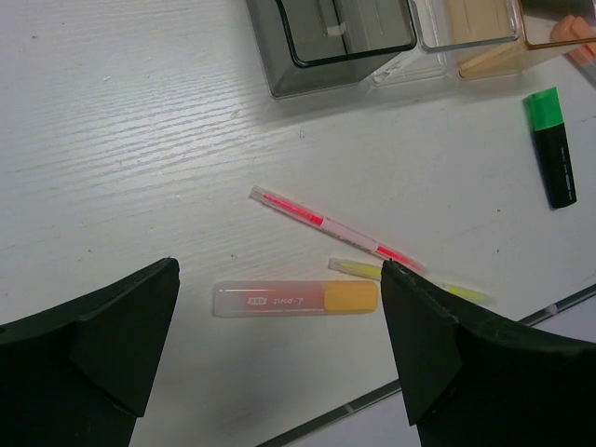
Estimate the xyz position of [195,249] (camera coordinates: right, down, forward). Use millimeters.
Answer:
(-64, 15, 243)

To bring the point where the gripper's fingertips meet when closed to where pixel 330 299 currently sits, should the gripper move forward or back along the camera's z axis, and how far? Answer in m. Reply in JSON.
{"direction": "forward", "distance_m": 0.106}

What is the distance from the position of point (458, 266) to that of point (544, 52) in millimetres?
169

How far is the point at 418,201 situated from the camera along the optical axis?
0.292 metres

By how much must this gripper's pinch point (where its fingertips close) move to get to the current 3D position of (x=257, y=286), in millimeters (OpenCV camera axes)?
(-18, 24, 105)

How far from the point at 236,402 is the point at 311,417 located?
5.9 cm

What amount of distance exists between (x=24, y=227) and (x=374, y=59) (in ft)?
0.754

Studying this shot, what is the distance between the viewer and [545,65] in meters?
0.329

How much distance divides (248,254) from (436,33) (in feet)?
0.765

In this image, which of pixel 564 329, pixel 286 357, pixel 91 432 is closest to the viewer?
pixel 91 432

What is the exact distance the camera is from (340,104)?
271 millimetres

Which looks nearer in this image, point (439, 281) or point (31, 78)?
point (31, 78)

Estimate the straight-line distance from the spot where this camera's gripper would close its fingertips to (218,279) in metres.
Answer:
0.109

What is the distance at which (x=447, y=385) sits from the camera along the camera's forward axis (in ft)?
0.279

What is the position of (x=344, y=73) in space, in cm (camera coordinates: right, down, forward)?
(3.4, -9.8, 23.3)

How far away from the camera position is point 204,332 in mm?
245

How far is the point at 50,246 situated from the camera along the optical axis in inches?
8.58

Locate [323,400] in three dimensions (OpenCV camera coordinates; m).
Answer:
(0.024, 0.130, 0.271)

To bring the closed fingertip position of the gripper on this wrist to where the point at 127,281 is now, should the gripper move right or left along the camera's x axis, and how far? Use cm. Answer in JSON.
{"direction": "left", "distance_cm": 4.6}

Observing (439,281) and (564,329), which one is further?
(564,329)

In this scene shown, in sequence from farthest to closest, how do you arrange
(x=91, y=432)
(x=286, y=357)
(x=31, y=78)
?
(x=286, y=357) > (x=31, y=78) > (x=91, y=432)

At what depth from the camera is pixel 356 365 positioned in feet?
0.914

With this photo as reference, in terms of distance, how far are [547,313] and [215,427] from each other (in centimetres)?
30.7

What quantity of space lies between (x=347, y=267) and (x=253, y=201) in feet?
0.282

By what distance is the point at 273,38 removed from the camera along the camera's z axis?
0.221 m

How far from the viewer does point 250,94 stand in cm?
25.2
